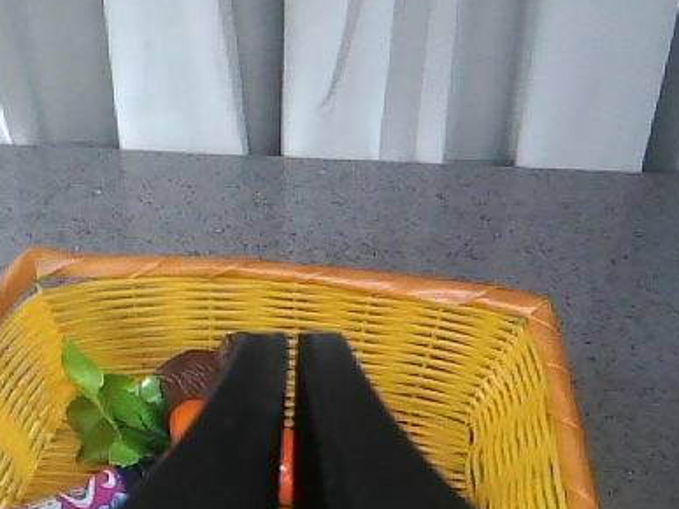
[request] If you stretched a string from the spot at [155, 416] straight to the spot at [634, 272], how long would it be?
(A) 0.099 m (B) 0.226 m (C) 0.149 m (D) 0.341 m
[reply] (D) 0.341 m
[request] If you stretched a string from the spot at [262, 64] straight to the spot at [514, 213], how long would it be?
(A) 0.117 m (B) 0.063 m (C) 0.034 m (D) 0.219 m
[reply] (D) 0.219 m
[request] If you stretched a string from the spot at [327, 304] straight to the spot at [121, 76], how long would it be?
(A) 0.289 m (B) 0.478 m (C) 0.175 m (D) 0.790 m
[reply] (A) 0.289 m
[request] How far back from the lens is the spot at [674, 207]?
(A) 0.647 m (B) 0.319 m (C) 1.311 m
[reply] (A) 0.647 m
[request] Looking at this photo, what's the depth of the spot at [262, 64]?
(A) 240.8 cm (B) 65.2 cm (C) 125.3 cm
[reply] (B) 65.2 cm
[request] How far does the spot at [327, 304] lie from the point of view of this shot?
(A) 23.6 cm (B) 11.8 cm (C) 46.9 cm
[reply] (C) 46.9 cm
